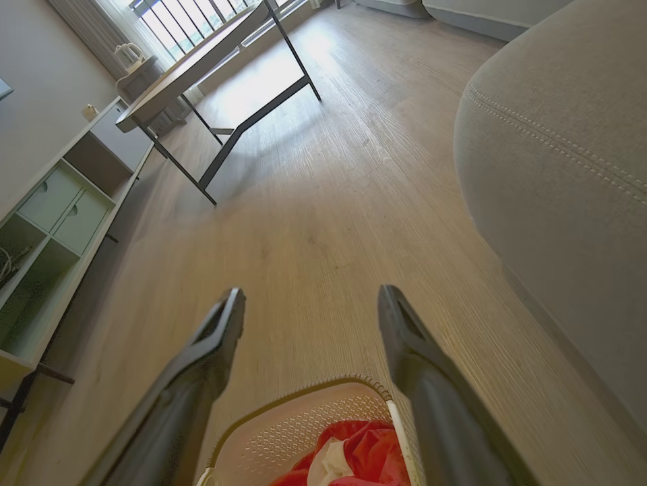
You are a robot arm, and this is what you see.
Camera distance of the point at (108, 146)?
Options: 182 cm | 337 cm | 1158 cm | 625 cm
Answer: 182 cm
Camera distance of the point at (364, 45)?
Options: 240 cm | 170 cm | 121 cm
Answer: 170 cm
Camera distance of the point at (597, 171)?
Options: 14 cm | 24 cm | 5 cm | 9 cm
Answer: 24 cm
